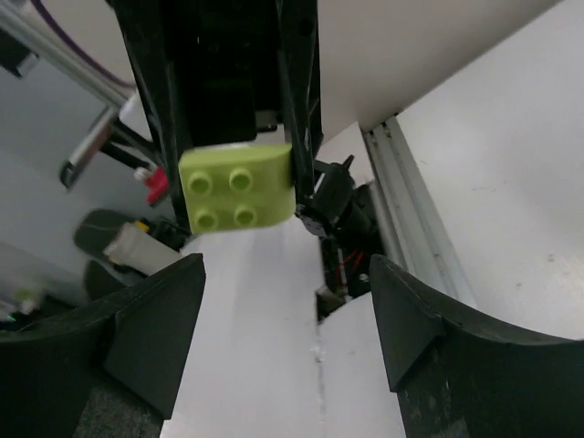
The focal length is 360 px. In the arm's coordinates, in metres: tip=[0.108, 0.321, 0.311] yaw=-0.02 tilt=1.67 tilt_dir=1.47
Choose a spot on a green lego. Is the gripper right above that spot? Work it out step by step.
Green lego: at (238, 187)
Where the gripper would land: (522, 434)
Error right in the image ≈ 0.004 m
Error up in the image ≈ 0.017 m
Image right, in the arm's axes = (cos(yaw), sin(yaw)) = (cos(-0.02), sin(-0.02)) = (1.000, -0.020)
Image up, in the arm's axes = (-sin(yaw), cos(yaw)) = (0.020, 1.000)
Move = error right × image right + error up × image up = 0.004 × (1.000, -0.020) + 0.017 × (0.020, 1.000) = (0.004, 0.017) m
New position = tip + move = (0.108, 0.321) + (0.004, 0.017) = (0.112, 0.338) m
Length of the move = √(0.004² + 0.017²) = 0.017 m
Lined up (within 0.02 m)? 0.017 < 0.02, so yes
